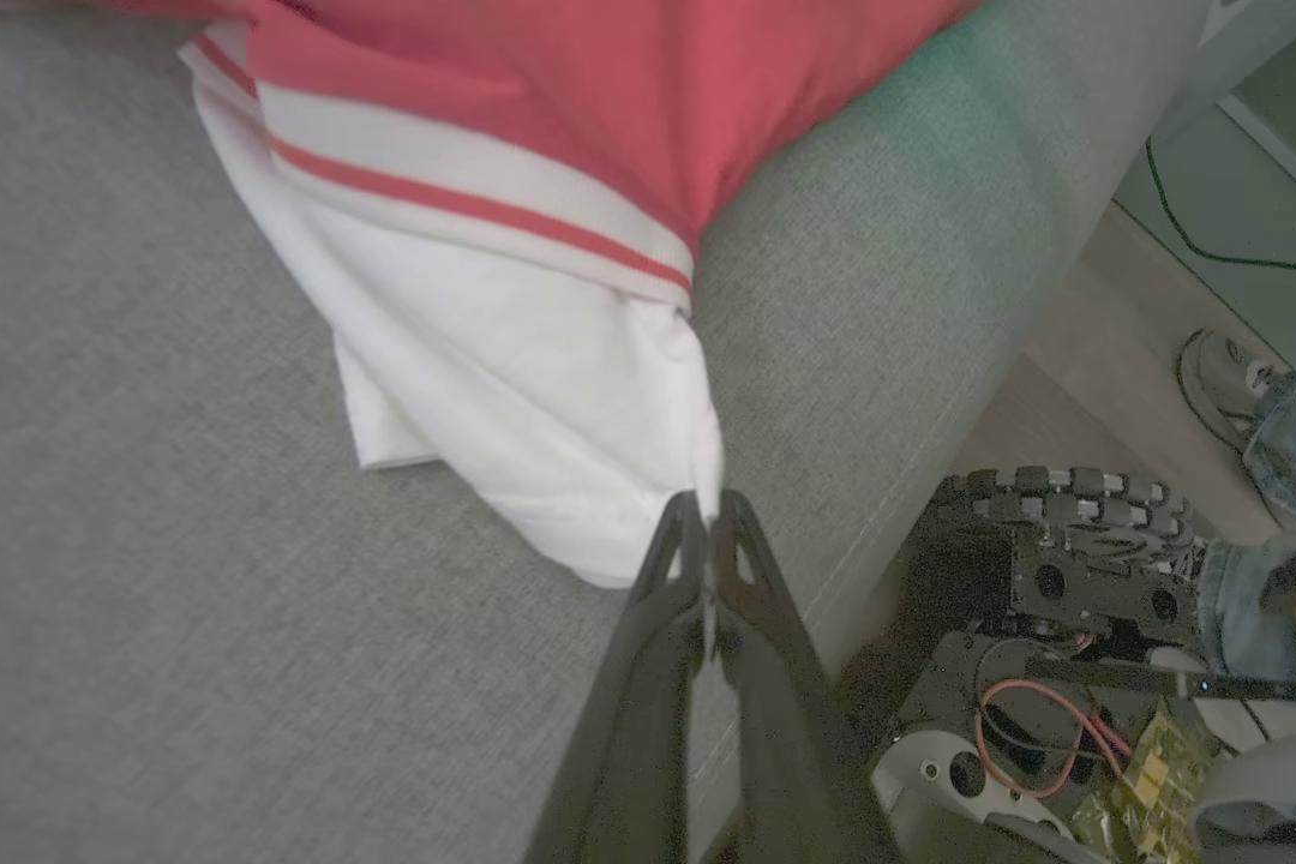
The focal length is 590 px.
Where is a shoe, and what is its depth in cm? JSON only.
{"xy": [1223, 377], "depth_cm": 68.6}
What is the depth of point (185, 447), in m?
0.123
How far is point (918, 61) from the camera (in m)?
0.223
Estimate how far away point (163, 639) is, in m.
0.115
